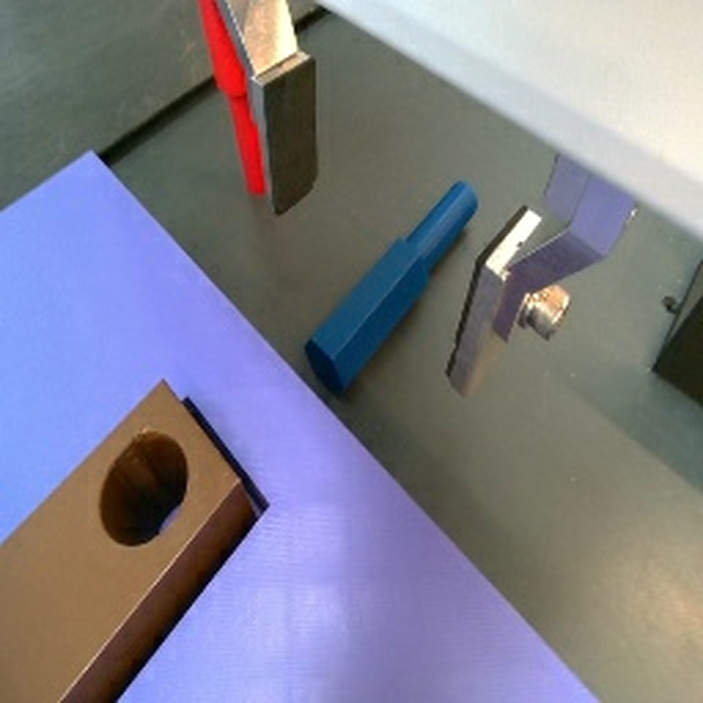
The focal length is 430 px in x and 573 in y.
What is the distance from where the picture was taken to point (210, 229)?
22.3cm

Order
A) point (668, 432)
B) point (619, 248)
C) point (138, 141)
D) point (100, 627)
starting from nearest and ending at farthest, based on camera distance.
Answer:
point (100, 627)
point (668, 432)
point (619, 248)
point (138, 141)

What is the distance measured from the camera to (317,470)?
10.4cm

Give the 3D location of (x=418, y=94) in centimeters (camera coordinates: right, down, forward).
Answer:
(4.7, -12.2, 26.9)

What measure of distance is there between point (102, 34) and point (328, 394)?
209mm

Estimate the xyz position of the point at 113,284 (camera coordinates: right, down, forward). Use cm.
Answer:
(-7.2, -1.7, 13.4)

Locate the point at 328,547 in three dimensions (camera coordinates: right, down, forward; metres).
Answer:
(-0.003, 0.032, 0.096)

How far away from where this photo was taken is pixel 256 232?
0.220 m

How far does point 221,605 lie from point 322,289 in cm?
12.8

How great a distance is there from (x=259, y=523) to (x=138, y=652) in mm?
31

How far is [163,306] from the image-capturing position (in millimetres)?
129

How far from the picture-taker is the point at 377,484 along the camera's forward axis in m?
0.102

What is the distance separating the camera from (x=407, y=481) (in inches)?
6.23

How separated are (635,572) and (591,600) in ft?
0.058

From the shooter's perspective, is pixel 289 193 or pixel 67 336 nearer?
pixel 67 336

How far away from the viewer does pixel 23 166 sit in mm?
226

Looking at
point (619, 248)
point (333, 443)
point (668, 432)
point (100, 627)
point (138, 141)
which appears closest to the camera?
point (100, 627)

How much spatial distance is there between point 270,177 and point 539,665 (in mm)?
140

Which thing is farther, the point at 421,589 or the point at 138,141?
the point at 138,141

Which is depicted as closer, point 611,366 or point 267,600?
point 267,600

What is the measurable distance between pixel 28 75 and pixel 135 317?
0.176 meters

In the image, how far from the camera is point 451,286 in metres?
0.199

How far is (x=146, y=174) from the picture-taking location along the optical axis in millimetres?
246
